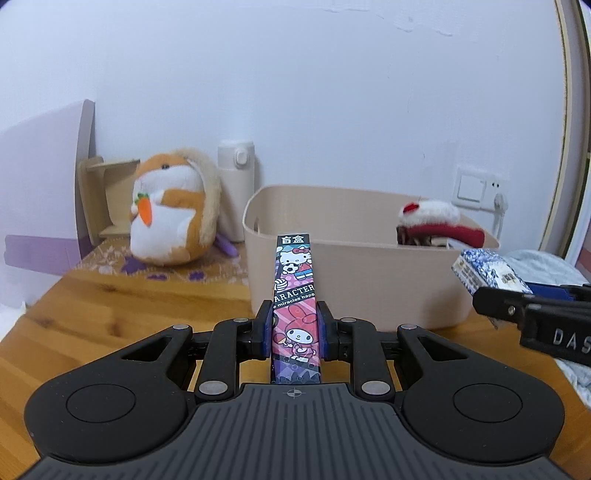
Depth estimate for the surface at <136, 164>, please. 445 millimetres or so.
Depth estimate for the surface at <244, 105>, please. 453 millimetres or so.
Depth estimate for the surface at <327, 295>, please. 259 millimetres or so.
